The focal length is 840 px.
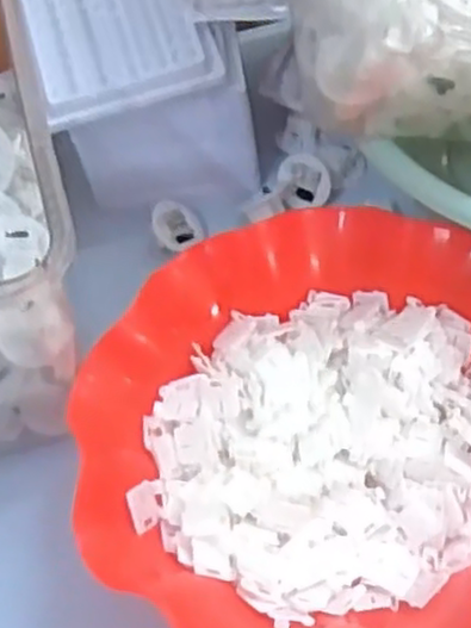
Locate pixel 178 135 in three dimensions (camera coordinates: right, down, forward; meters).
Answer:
(-0.030, -0.096, 0.491)

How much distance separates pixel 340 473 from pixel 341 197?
19.3cm

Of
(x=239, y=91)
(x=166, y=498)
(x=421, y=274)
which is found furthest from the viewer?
(x=239, y=91)

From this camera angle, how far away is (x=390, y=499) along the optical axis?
1.255ft

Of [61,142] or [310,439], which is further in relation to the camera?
[61,142]

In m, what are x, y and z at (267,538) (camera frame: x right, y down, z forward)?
(0.014, 0.101, 0.371)

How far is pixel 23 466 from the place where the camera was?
425 mm

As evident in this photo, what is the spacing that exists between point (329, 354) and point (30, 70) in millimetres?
179

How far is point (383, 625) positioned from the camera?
34.3cm

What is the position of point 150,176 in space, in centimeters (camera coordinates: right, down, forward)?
(-4.8, -7.8, 52.1)

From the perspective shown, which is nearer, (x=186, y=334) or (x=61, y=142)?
(x=186, y=334)

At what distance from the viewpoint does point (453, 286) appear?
1.331 ft

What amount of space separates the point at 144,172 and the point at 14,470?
0.633ft

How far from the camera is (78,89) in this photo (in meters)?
0.46

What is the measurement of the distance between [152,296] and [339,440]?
112mm

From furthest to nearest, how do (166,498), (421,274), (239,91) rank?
(239,91)
(421,274)
(166,498)

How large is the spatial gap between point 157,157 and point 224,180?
0.04 meters

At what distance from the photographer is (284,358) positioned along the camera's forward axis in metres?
0.41

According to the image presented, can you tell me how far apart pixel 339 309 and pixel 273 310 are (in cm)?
3.3

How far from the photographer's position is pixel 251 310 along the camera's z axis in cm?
43.3

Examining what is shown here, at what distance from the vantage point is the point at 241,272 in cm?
42.9

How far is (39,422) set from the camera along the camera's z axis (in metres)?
0.41

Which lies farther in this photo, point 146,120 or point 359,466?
point 146,120
